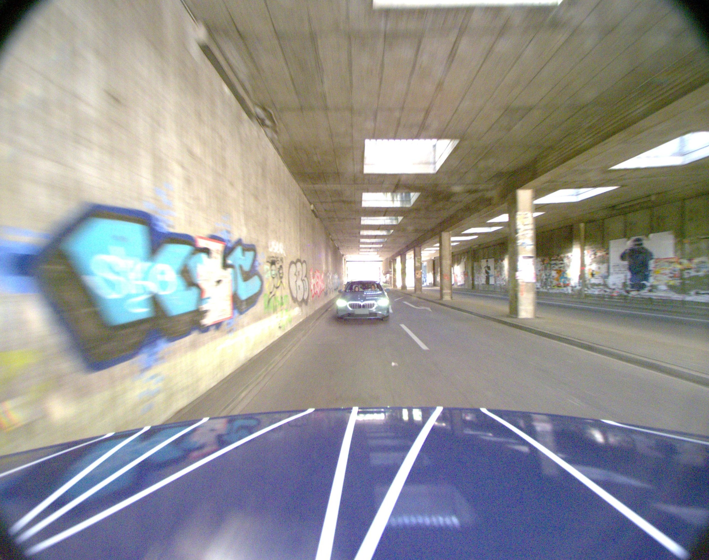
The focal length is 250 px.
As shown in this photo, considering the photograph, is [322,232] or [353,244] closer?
[322,232]

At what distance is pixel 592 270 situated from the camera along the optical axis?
14.3 metres

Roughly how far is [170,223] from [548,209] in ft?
51.0

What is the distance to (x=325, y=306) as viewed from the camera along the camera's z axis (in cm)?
1486

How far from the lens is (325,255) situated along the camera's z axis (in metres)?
16.0

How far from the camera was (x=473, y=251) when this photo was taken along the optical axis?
2885 centimetres

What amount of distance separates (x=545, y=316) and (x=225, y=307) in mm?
10795

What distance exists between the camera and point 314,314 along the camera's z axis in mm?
11394

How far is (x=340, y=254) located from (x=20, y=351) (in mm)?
28183

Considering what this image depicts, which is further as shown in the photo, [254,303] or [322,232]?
[322,232]

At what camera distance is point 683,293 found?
10.3 metres

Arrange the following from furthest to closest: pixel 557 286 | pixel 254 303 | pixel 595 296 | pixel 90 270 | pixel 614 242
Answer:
pixel 557 286 > pixel 595 296 > pixel 614 242 > pixel 254 303 > pixel 90 270

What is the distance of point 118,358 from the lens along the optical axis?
2178 mm

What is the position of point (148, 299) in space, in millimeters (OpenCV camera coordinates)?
(-2095, 171, 2512)

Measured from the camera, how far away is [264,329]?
18.0 feet

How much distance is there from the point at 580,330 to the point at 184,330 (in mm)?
8721

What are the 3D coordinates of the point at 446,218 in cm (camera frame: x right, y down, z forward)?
(499, -353, 1374)

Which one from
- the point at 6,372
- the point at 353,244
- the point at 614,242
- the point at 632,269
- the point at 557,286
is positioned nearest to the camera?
the point at 6,372

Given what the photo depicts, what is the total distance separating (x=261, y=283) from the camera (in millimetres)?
5436

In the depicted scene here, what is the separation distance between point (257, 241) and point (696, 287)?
16325 mm

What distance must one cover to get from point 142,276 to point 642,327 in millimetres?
11611

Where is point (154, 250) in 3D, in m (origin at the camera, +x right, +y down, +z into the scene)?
(-2.10, -0.34, 2.60)

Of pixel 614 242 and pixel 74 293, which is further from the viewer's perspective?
pixel 614 242
